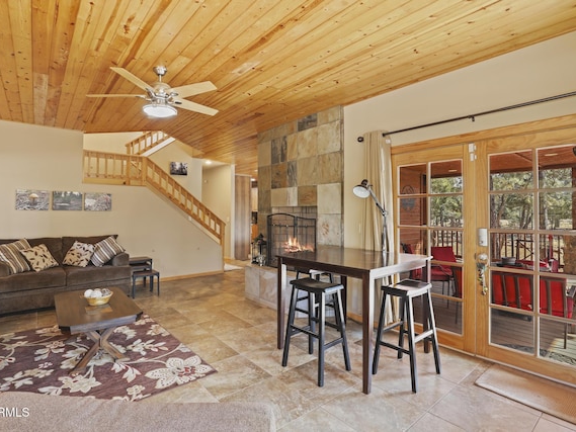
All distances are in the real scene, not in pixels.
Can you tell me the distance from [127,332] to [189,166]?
18.3 ft

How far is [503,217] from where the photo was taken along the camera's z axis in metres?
2.89

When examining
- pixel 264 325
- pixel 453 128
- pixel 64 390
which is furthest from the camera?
pixel 264 325

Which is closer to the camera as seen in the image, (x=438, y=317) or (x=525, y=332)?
(x=525, y=332)

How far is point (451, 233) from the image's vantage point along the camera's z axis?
127 inches

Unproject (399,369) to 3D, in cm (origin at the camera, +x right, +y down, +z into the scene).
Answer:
(98, 136, 277)

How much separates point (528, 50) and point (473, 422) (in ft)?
9.66

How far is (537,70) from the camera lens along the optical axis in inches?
104

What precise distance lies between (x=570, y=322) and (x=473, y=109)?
77.7 inches

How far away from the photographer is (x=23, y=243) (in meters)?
4.71

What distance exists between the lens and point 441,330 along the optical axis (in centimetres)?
326

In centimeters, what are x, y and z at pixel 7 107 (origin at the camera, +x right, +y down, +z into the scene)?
(-397, -153, 431)

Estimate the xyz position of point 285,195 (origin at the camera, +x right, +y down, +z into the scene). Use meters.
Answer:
(-0.04, -0.32, 5.00)

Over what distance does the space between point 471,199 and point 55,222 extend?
626cm

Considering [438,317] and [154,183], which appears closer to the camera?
[438,317]

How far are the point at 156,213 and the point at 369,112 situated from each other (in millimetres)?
4657

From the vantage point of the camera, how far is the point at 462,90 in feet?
10.1

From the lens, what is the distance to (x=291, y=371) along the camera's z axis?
269cm

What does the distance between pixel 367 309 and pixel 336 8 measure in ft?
7.15

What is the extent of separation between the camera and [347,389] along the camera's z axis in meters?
2.45

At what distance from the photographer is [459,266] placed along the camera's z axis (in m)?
3.17

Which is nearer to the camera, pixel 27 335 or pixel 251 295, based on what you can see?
pixel 27 335

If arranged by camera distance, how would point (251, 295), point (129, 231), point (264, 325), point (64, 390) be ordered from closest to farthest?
point (64, 390)
point (264, 325)
point (251, 295)
point (129, 231)
